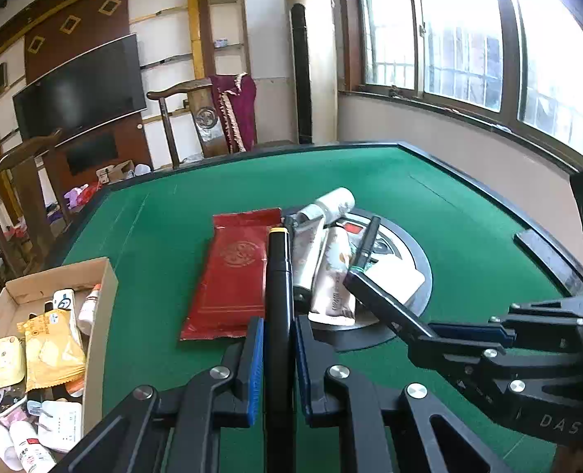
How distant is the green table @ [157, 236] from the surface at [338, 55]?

They're about 2043 mm apart.

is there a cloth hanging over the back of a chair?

yes, a dark red one is draped over a chair by the table.

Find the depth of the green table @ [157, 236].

It's roughly 328 mm from the lens.

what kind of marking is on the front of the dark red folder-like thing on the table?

a gold emblem with gold lettering

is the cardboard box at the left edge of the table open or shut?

it's open at the top, with packets and other things inside.

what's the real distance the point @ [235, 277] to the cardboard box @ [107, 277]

Around 149 mm.

